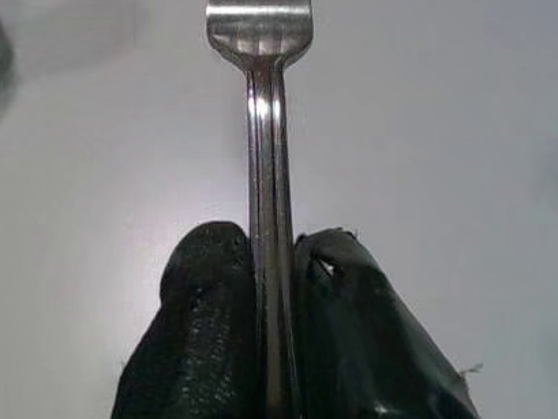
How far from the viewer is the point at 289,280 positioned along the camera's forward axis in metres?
0.088

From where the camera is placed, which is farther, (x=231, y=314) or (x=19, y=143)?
(x=19, y=143)

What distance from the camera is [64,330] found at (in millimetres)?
185

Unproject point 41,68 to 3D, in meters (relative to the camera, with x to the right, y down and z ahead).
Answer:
(-0.126, -0.075, 0.285)

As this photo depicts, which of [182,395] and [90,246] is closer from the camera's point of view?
[182,395]

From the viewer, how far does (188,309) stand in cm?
7.1

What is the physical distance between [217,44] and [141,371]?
0.258 feet

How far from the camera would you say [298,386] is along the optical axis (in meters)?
0.076

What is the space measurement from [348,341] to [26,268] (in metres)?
0.172

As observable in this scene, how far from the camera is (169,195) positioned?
8.66 inches

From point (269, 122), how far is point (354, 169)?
11.6 cm

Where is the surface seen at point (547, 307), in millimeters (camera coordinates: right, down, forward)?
(81, 30, 178)

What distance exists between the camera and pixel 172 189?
22.2 cm

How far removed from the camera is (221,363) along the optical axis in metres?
0.064

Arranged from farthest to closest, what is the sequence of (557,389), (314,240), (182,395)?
(557,389) → (314,240) → (182,395)

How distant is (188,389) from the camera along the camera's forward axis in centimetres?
6.0

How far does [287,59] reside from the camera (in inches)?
4.61

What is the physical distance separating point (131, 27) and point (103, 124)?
7.7 cm

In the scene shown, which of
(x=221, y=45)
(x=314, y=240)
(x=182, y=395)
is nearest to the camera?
(x=182, y=395)

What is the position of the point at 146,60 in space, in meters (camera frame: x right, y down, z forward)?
(-0.068, -0.076, 0.279)

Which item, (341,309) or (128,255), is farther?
(128,255)

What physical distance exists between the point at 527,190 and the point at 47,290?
176 mm

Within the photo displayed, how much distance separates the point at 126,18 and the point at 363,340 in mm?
286
